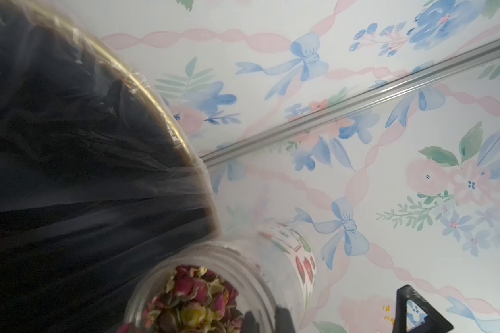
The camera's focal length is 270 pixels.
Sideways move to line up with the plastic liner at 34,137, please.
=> Left: 15.1 cm
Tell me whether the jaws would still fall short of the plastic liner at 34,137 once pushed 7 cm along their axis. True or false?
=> True
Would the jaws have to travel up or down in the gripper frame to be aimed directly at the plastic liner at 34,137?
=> Up
